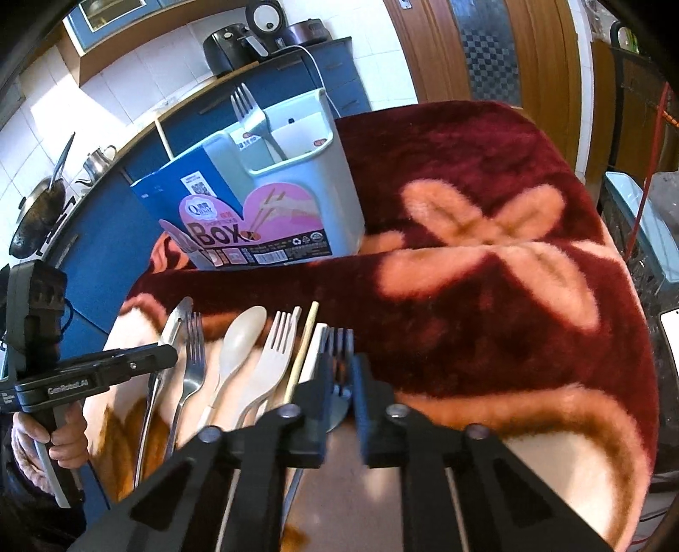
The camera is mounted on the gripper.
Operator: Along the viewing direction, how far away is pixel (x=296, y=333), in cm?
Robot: Roughly 16 centimeters from the viewpoint.
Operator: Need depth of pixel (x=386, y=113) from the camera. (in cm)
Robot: About 33 centimeters.
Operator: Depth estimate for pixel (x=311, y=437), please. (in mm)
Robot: About 71 millimeters.
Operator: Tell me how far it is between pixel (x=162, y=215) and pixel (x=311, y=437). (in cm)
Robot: It's about 21 centimeters.
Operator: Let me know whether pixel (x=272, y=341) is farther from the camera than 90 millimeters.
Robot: yep
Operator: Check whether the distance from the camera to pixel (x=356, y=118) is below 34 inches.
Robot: yep
